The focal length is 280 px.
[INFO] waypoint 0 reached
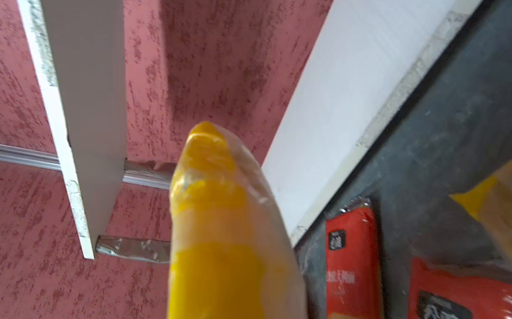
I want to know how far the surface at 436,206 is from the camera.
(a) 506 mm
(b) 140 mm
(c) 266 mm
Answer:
(c) 266 mm
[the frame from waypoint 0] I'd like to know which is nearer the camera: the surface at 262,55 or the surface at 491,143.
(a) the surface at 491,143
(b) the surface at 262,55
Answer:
(a) the surface at 491,143
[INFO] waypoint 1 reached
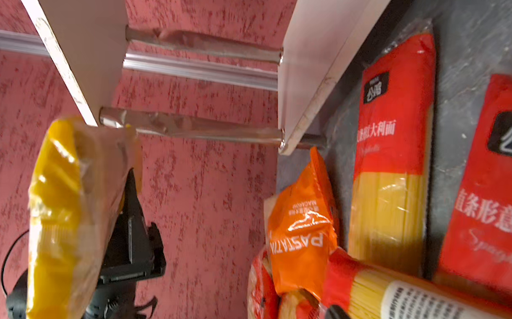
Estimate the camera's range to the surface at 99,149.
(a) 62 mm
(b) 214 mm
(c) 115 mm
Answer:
(c) 115 mm
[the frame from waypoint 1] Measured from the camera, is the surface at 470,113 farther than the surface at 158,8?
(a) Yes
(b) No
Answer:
(b) No
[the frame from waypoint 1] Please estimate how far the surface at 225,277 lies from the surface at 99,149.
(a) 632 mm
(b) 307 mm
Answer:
(a) 632 mm
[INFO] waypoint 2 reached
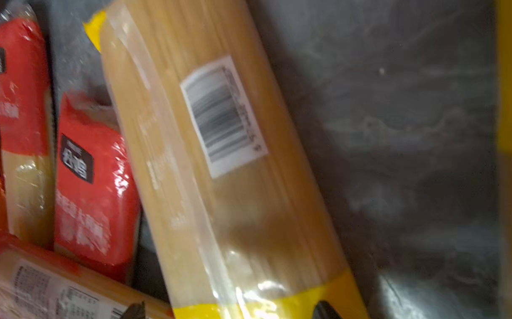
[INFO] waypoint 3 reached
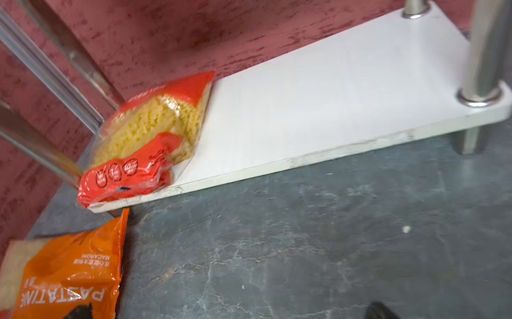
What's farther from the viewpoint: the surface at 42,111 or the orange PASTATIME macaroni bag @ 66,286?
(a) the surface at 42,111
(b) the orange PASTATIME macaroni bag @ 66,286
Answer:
(a) the surface at 42,111
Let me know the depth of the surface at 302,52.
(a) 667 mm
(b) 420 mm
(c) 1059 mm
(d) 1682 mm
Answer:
(b) 420 mm
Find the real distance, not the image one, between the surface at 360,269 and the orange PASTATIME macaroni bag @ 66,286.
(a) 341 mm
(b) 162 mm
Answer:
(a) 341 mm
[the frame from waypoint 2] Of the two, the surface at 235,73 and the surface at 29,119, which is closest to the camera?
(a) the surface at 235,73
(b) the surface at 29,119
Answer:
(a) the surface at 235,73
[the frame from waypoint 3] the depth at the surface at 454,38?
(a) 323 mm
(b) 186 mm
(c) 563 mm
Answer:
(a) 323 mm
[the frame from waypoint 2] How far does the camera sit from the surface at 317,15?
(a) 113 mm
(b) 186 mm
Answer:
(a) 113 mm
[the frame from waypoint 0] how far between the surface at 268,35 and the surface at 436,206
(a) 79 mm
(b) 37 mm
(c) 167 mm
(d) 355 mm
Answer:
(d) 355 mm
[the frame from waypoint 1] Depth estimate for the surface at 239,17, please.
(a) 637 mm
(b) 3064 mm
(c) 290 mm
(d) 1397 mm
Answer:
(a) 637 mm
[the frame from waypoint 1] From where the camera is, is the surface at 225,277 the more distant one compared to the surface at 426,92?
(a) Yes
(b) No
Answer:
(a) Yes
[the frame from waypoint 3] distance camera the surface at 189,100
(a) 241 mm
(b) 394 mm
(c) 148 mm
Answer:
(b) 394 mm
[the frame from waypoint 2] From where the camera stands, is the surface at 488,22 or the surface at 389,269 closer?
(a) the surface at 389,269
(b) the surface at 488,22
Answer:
(b) the surface at 488,22
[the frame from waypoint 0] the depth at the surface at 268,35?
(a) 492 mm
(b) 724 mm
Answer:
(a) 492 mm
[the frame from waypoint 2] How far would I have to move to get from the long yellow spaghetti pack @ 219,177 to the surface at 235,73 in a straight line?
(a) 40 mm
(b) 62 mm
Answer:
(a) 40 mm
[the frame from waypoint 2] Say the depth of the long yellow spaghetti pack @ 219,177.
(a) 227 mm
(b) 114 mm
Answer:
(b) 114 mm
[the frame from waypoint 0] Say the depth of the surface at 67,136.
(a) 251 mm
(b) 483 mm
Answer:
(a) 251 mm
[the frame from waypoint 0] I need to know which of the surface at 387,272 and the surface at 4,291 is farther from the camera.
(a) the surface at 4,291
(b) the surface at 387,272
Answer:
(a) the surface at 4,291
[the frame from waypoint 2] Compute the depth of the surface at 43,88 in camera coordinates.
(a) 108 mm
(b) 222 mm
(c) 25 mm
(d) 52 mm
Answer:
(b) 222 mm
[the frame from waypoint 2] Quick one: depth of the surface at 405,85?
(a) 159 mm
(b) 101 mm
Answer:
(b) 101 mm
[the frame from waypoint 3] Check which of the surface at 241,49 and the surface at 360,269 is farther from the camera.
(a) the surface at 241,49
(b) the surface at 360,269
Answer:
(a) the surface at 241,49
